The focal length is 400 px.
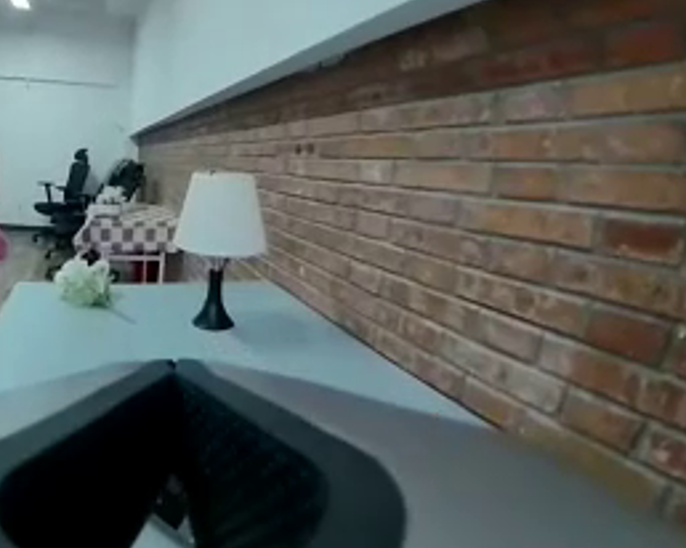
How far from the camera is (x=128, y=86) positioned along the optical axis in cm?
398.7

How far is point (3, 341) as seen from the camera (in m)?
0.607

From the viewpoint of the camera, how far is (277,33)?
2.957 feet

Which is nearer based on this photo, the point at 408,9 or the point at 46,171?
the point at 408,9

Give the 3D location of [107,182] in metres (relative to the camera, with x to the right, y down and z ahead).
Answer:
(-2.260, -0.822, 3.364)

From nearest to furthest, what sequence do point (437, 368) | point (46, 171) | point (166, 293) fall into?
1. point (437, 368)
2. point (166, 293)
3. point (46, 171)

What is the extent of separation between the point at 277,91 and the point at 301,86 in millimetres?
161

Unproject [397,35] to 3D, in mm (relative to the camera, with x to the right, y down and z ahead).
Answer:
(142, -474, 764)

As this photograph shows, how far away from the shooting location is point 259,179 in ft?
4.543

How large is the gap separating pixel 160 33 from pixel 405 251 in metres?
2.462

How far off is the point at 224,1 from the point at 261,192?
0.742m

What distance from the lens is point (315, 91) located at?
41.15 inches

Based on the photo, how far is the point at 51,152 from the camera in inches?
146.36

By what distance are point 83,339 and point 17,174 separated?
14.769 feet

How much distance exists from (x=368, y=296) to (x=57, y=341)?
26.20 inches

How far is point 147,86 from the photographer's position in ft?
8.914

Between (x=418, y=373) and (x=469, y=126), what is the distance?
45.7cm

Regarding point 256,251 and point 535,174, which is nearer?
point 535,174

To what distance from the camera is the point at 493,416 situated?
693mm

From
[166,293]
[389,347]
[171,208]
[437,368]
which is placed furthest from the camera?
[171,208]

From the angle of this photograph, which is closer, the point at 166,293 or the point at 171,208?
the point at 166,293

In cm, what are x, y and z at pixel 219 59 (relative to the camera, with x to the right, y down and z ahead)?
(-41.5, -77.6, 127.0)

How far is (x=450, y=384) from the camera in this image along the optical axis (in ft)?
2.509
